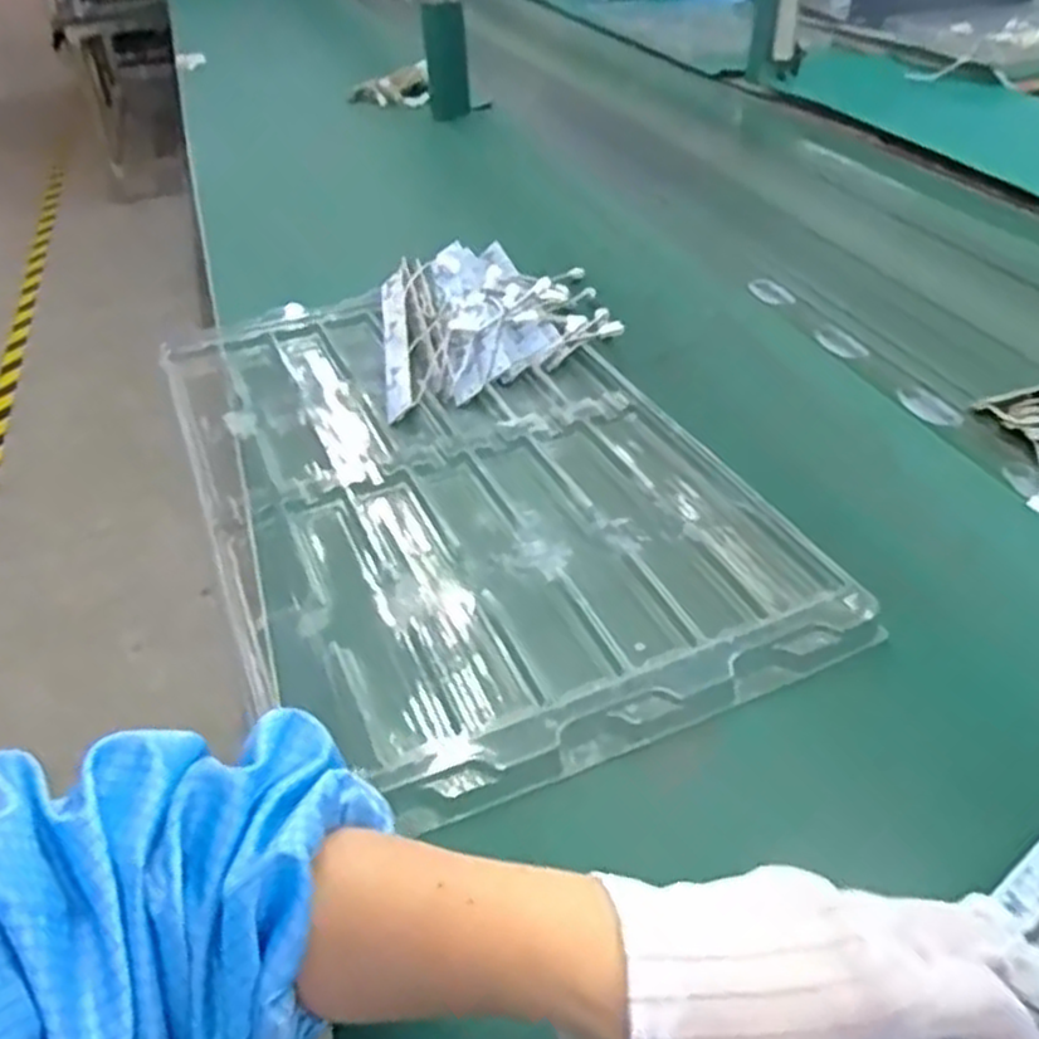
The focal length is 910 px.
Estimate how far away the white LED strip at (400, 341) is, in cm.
73.7
